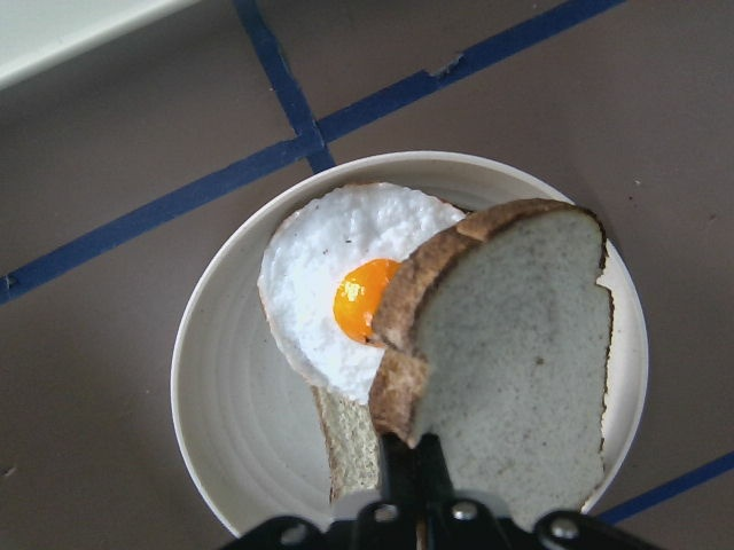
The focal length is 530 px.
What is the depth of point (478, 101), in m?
0.220
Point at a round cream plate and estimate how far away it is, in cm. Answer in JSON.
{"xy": [219, 401], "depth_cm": 23.0}
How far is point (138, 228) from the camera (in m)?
0.221
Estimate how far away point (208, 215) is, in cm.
22.3
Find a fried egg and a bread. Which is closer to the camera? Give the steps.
Fried egg: pixel (345, 288), depth: about 20.3 cm
Bread: pixel (516, 356), depth: about 15.7 cm
Compare the depths: 15.7 < 20.3
Closer: bread
